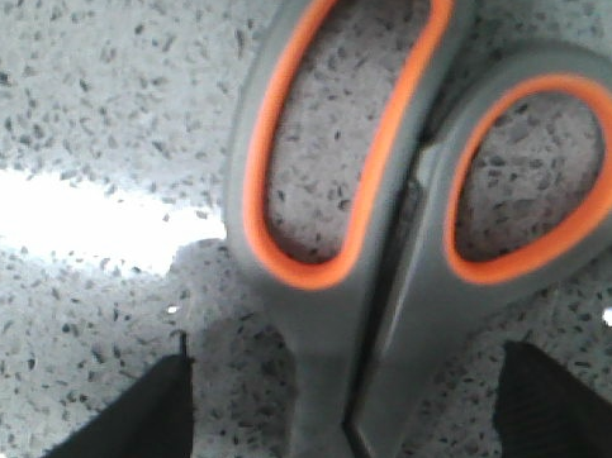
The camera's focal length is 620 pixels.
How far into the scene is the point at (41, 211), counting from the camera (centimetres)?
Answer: 12.8
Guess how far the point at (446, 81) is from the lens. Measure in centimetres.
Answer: 11.7
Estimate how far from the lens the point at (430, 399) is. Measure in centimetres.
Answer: 13.3
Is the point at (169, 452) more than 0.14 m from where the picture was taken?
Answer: No
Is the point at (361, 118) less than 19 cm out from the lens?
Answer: Yes
